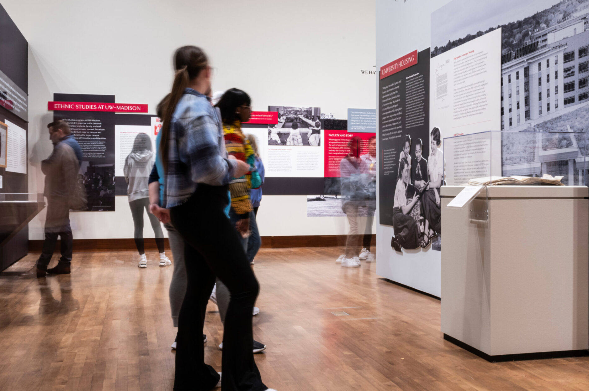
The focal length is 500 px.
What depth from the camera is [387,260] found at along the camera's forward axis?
5194 mm

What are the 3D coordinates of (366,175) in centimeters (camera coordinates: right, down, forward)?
(99, -28, 685)

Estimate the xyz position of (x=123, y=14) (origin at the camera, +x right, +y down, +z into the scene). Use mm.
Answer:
(-2720, -2882, 7890)

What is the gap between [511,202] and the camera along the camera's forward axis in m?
2.69

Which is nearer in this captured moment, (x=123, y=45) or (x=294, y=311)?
(x=294, y=311)

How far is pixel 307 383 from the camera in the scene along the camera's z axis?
234 cm

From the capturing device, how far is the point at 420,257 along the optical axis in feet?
14.9

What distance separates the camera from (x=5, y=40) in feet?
20.1

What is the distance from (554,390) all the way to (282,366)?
127 cm

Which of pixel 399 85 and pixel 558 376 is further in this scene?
pixel 399 85

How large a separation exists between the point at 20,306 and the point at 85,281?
111cm

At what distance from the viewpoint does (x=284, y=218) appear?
27.7ft

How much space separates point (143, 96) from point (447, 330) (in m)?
6.42

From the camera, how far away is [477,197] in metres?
2.77

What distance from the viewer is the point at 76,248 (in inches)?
303

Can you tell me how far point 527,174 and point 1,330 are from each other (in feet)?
11.5

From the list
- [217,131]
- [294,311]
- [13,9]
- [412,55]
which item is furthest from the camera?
[13,9]

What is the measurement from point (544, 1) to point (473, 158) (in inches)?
45.7

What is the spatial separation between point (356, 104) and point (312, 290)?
477 centimetres

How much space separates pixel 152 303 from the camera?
415 centimetres

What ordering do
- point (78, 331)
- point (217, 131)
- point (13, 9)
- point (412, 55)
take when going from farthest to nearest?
point (13, 9) > point (412, 55) > point (78, 331) > point (217, 131)

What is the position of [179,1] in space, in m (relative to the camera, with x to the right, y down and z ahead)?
(-1.86, -3.16, 8.07)
